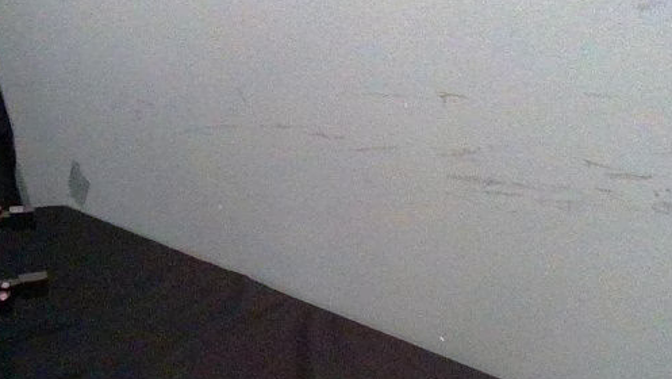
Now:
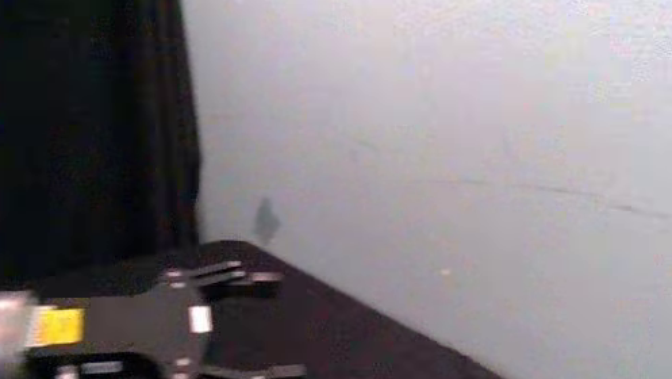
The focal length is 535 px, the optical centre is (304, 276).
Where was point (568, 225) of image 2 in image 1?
[290, 154]
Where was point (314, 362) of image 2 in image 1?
[111, 294]
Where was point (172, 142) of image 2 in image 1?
out of view
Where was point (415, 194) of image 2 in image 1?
[188, 142]
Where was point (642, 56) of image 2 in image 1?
[310, 16]
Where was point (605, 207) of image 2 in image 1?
[308, 136]
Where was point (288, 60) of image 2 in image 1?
[72, 29]
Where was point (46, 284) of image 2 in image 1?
out of view
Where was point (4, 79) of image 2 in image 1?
out of view
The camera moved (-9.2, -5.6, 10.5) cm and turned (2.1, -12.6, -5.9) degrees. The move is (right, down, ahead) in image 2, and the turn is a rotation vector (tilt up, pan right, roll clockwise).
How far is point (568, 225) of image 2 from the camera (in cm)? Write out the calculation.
In image 1: (290, 154)
Lens distortion: small
Corrected for the turn = (290, 154) rotated by (-2.1, 12.6, 5.9) degrees = (420, 177)
Parallax in x = 420 - 568 = -148 px
Pixels from centre = 420 - 304 = 116 px
Depth = (focal length · move right - pixels from centre · move ahead) / parallax = (535 · (-9.2) - 116 · 10.5) / (-148) = (-4922 - 1218) / (-148) = -6140 / (-148) = 41.5 cm
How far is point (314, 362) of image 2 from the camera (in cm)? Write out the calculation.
In image 1: (111, 294)
Lens distortion: small
Corrected for the turn = (111, 294) rotated by (-2.1, 12.6, 5.9) degrees = (234, 299)
Parallax in x = 234 - 314 = -80 px
Pixels from centre = 234 - 304 = -70 px
Depth = (focal length · move right - pixels from centre · move ahead) / parallax = (535 · (-9.2) - (-70) · 10.5) / (-80) = (-4922 - (-735)) / (-80) = -4187 / (-80) = 52.3 cm
